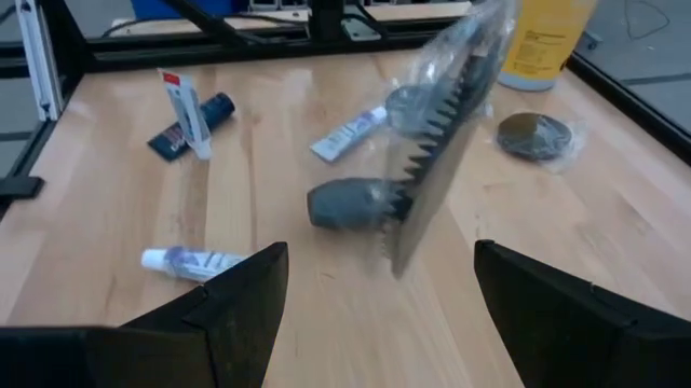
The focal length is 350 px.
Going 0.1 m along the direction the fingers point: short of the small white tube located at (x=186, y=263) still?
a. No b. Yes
b
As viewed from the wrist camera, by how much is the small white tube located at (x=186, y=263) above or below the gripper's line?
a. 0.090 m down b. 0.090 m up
a
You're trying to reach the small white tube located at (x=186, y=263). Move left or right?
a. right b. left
b
